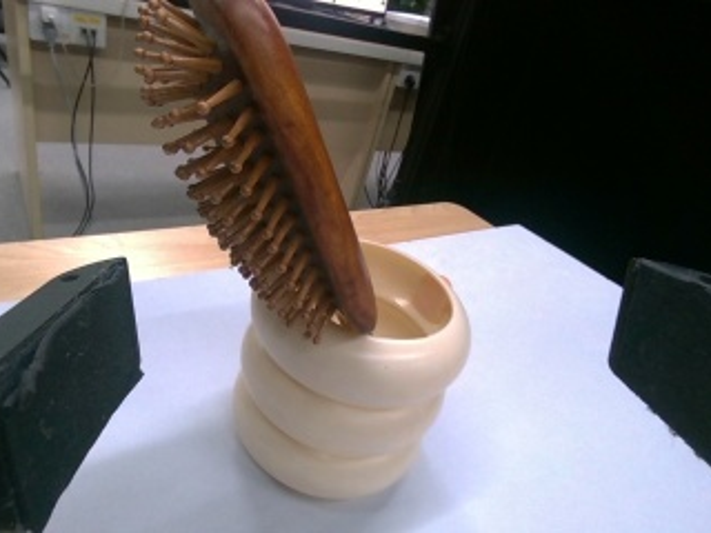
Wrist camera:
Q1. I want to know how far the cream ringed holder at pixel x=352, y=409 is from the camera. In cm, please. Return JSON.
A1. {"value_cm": 20.3}

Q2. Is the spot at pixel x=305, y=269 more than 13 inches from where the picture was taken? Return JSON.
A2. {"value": false}

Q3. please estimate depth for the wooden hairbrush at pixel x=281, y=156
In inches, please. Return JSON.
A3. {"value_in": 4.8}

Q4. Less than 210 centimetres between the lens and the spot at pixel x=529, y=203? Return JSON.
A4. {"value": true}

